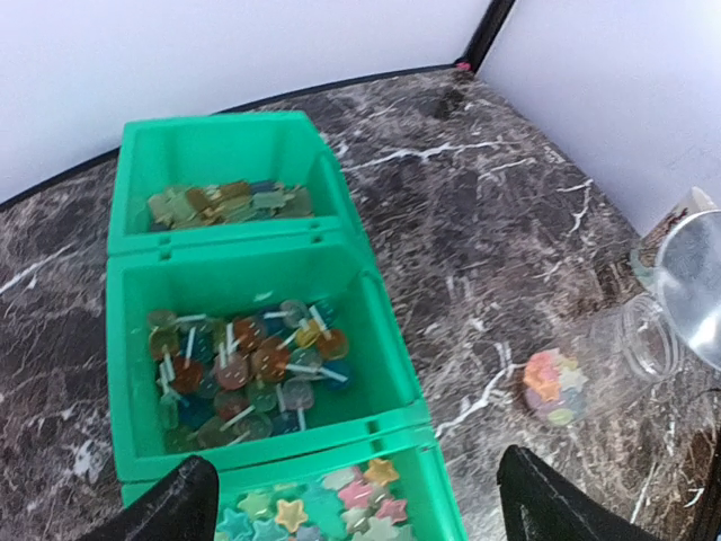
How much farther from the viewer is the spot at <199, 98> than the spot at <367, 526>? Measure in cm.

16.3 cm

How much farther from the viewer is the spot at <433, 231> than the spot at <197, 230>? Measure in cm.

15.9 cm

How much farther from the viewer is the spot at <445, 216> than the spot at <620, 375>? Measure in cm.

18.2 cm

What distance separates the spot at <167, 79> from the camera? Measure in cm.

32.7 cm

